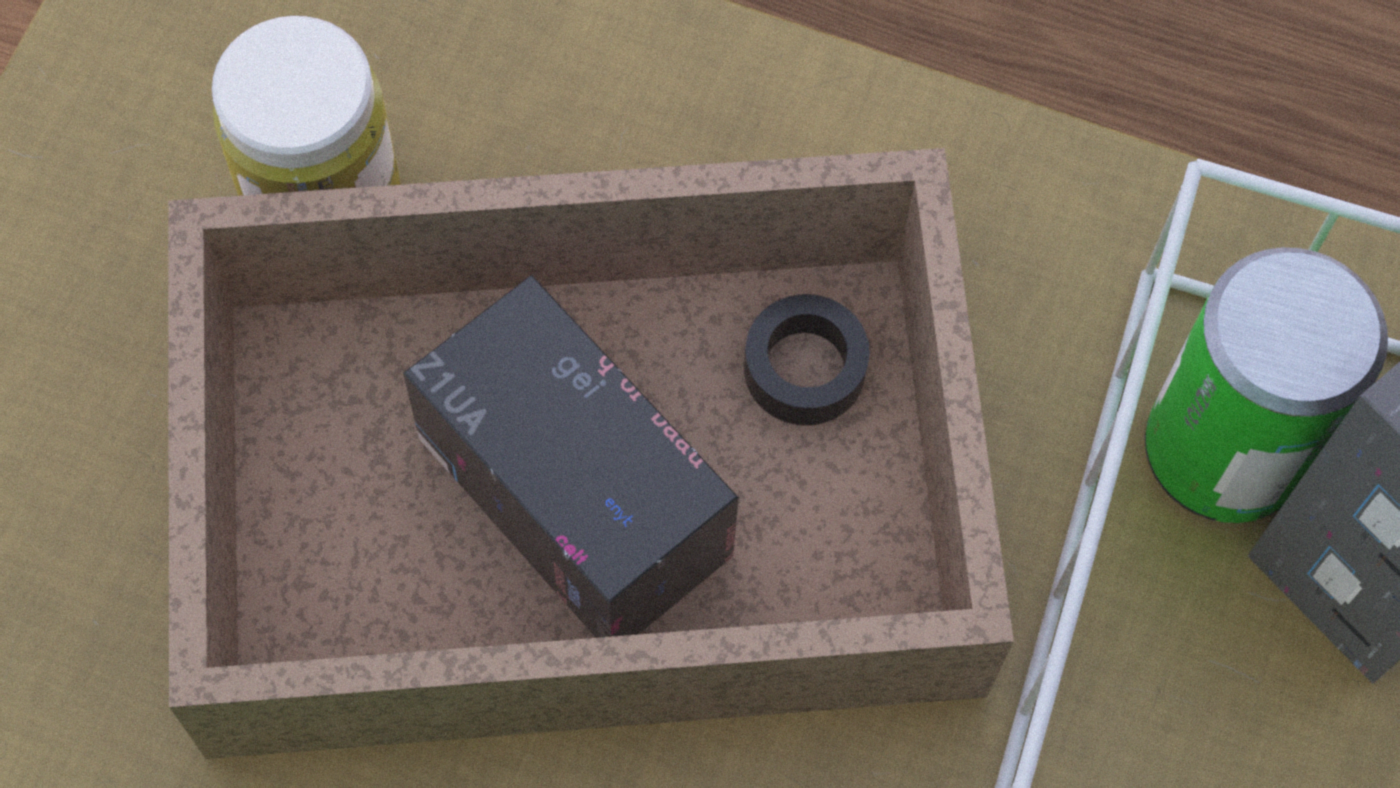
the jar located at x=301, y=110 z-depth: 92.0 centimeters
viewer distance to the can located at x=1263, y=383: 85.4 centimeters
point x=784, y=285 z distance from camera: 99.7 centimeters
measured depth of the box located at x=572, y=462: 89.2 centimeters
point x=1391, y=357 camera range: 99.3 centimeters
